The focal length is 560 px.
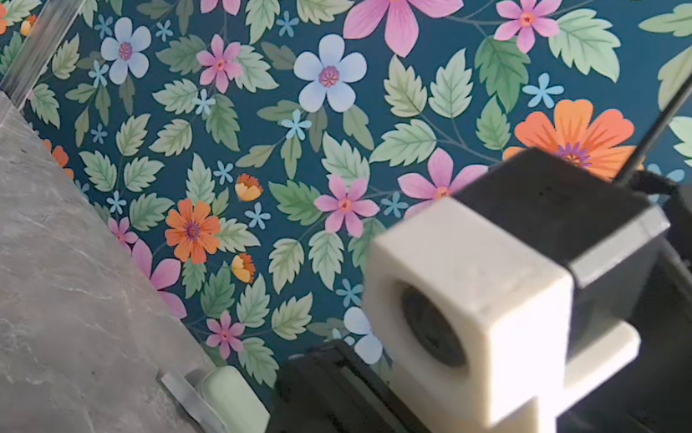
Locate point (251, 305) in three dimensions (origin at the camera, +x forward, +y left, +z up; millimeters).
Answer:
(764, 134, -115)

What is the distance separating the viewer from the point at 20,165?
2.137 ft

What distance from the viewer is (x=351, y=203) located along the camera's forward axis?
725 millimetres

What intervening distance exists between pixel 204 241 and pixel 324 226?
0.565ft

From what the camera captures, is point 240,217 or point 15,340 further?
point 240,217

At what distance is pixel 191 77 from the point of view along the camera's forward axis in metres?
0.752

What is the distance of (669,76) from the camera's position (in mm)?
647

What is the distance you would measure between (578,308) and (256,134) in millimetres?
653

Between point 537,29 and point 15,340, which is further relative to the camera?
point 537,29

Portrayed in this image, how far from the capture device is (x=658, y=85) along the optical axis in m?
0.649

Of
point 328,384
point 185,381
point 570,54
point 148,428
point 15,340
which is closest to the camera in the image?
point 328,384

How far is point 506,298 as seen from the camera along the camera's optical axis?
110 millimetres

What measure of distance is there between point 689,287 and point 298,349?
607 mm

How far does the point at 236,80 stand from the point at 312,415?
622mm

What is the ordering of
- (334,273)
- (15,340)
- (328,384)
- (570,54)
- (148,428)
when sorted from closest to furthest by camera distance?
(328,384)
(15,340)
(148,428)
(570,54)
(334,273)

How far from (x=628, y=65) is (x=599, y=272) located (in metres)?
0.596

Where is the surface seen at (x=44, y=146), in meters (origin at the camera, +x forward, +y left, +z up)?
(0.725, 0.429, 0.095)

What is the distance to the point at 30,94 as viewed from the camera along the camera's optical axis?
0.800 metres

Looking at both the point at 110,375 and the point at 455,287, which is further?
the point at 110,375

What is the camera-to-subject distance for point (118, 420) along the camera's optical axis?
19.93 inches

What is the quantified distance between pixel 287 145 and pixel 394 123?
0.434ft

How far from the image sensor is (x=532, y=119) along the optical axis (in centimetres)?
67.5

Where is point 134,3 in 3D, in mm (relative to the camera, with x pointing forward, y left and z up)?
(759, 303, 287)
